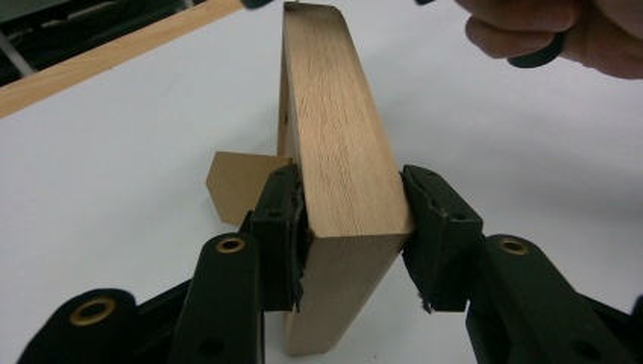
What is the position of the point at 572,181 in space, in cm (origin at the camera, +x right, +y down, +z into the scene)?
(18.1, -0.1, 23.5)

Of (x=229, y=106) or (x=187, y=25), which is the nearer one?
(x=229, y=106)

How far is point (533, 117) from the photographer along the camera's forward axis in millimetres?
277

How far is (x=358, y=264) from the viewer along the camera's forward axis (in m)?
0.089

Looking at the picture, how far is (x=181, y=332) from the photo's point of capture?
50 millimetres

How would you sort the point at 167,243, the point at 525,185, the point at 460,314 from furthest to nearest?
1. the point at 525,185
2. the point at 167,243
3. the point at 460,314

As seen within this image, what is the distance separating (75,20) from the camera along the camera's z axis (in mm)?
1683

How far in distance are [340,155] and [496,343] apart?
0.057 metres

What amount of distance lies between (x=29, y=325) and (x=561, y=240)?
12.52 inches

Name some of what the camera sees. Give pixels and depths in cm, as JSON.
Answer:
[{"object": "light wooden block", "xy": [341, 137], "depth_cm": 9.7}]

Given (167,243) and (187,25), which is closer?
(167,243)

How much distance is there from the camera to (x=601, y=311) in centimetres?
6.5

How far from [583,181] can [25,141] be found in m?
0.439

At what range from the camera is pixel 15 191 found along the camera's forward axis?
240 mm

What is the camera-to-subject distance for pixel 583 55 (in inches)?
6.28

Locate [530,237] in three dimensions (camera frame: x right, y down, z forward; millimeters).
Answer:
(133, 35, 208)

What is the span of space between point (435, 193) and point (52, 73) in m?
0.458

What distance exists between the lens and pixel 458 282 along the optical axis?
7.7cm
